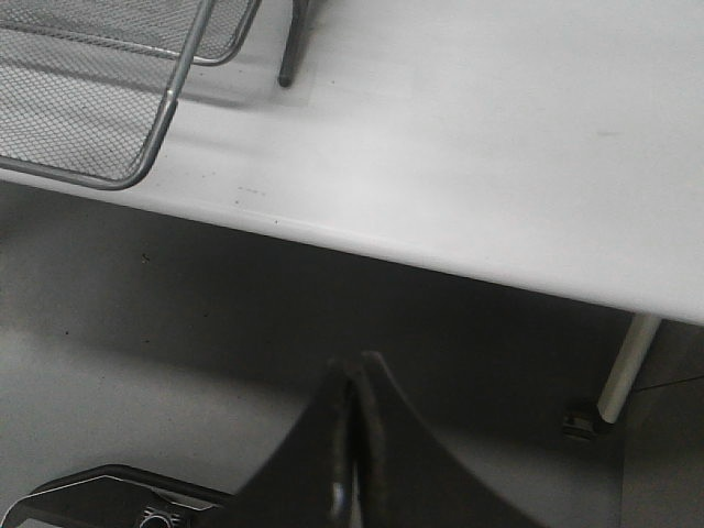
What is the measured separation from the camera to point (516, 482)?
3.361 feet

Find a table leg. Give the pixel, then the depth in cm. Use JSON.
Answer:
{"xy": [626, 369], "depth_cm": 89.2}

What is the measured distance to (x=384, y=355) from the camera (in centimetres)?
112.1

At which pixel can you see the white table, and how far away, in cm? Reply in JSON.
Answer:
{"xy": [495, 132], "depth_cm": 40.1}

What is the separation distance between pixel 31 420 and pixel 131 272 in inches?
13.68

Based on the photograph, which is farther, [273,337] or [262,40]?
[273,337]

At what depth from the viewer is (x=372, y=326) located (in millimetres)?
1142

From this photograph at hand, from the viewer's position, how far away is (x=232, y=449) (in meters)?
1.07

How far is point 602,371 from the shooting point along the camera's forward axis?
42.94 inches

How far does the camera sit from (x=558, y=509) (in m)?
1.00

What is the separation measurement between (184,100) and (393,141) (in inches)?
6.32

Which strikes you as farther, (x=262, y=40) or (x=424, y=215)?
(x=262, y=40)

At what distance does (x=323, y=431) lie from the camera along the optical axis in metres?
0.08

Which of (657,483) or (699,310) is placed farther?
(657,483)

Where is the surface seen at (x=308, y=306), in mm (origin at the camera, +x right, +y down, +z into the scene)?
(-86, 118, 1160)

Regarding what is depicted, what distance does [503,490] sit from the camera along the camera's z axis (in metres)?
1.02

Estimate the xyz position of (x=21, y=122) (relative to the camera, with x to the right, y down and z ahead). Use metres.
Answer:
(-0.242, -0.095, 0.404)

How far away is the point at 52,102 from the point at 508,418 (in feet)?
3.13
